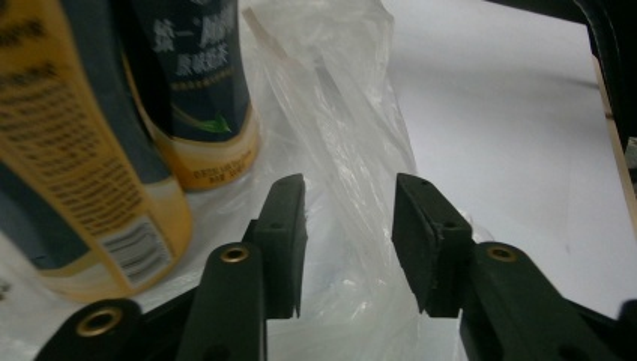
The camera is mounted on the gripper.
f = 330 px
> Let me know the depth of point x=30, y=48.
About 6.6 centimeters.
> Kindly provide the distance between point x=446, y=300 and the bag at x=338, y=106.
About 17.3 centimeters.
> Would point x=484, y=209 be more than 32 centimeters from the camera in this shot?
No.
> I'd like the distance from the camera to the bag at x=338, y=106.
About 22.8 centimeters.
> In this picture, how far from the camera is point x=3, y=229?
About 9.2 centimeters.
> Compute the depth of point x=89, y=160 in camera coordinates.
About 8.8 centimeters.
> I'm wondering how far point x=484, y=209 is from point x=540, y=75.
About 18.7 centimeters.
> How far from point x=89, y=160 is point x=30, y=48?
About 3.1 centimeters.
